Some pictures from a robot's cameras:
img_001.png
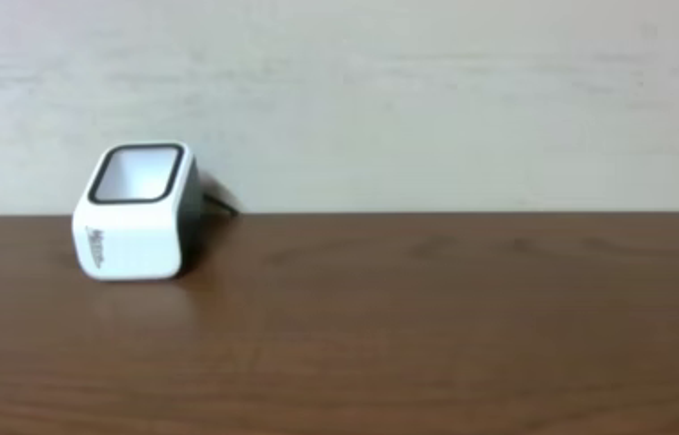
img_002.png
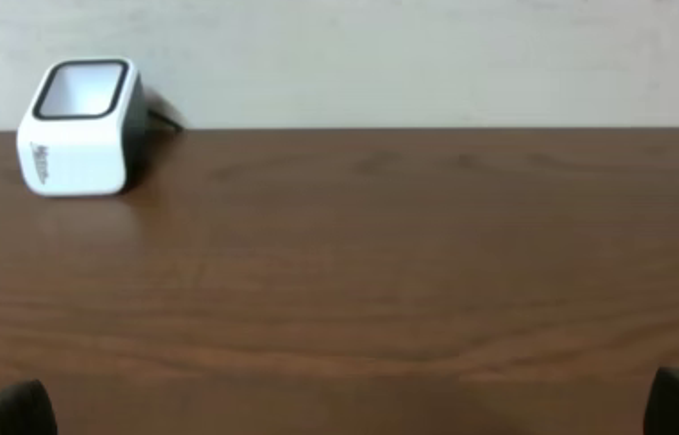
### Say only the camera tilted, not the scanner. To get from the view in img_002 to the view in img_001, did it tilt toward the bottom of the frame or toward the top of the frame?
Toward the top of the frame.

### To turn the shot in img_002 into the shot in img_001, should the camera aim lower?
No.

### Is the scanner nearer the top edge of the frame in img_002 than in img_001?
Yes.

